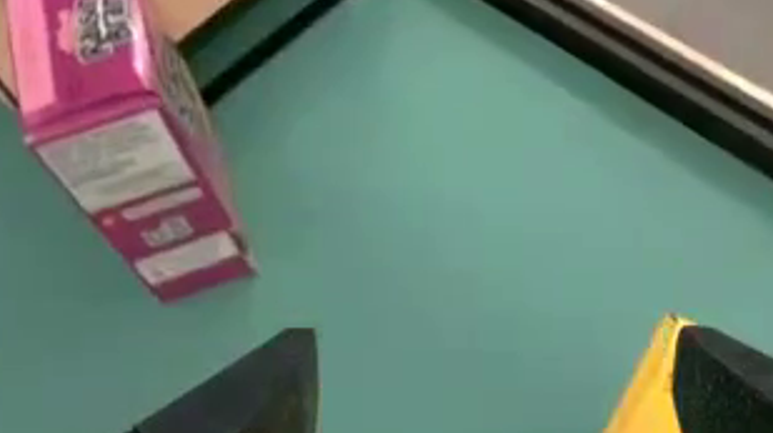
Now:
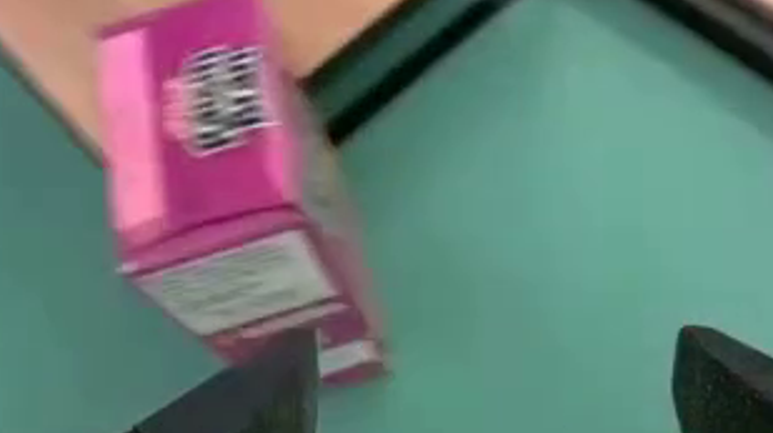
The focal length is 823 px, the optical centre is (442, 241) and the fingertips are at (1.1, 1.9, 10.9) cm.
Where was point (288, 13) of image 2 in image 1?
out of view
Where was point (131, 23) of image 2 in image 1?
out of view
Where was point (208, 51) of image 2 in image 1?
out of view
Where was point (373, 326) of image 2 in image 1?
[234, 222]
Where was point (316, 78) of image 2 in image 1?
[188, 43]
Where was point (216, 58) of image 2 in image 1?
out of view
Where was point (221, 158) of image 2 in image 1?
[100, 64]
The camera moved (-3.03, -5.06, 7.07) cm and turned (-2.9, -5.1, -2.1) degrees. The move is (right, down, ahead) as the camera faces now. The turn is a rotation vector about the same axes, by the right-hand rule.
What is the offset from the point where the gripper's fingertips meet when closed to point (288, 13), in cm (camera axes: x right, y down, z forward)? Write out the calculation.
In image 1: out of view, so can't triangulate
Depth ≈ 29.2 cm
Right of the camera = (x - centre x) · depth / focal length = (288 - 442) · 29.2 / 823 = -5.5 cm
Down from the camera = (y - centre y) · depth / focal length = (13 - 241) · 29.2 / 823 = -8.1 cm
Offset = (right, down, depth) - fingertips = (-5.5, -8.1, 29.2) - (1.1, 1.9, 10.9) = (-6.6, -10.0, 18.3) cm
Would the fingertips close on that exact spot? no
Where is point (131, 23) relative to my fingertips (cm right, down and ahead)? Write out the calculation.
In image 1: out of view, so can't triangulate
Depth ≈ 19.7 cm
Right of the camera = (x - centre x) · depth / focal length = (131 - 442) · 19.7 / 823 = -7.4 cm
Down from the camera = (y - centre y) · depth / focal length = (23 - 241) · 19.7 / 823 = -5.2 cm
Offset = (right, down, depth) - fingertips = (-7.4, -5.2, 19.7) - (1.1, 1.9, 10.9) = (-8.5, -7.1, 8.8) cm
Would the fingertips close on that exact spot? no
